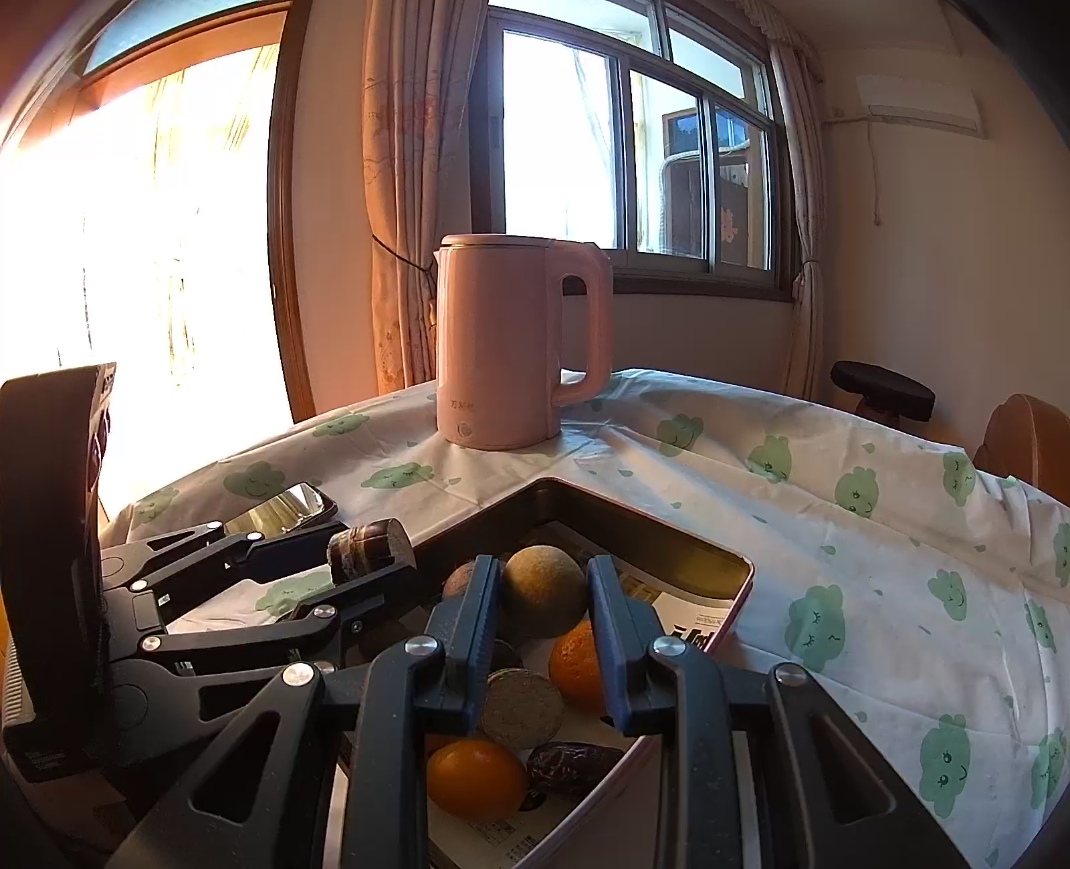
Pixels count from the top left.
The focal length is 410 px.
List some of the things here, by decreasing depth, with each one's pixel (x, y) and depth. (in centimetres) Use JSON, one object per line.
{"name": "pink electric kettle", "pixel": [499, 387], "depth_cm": 39.6}
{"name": "rectangular metal tray", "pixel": [697, 566], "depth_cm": 21.6}
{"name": "dried red date", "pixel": [572, 769], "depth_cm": 11.2}

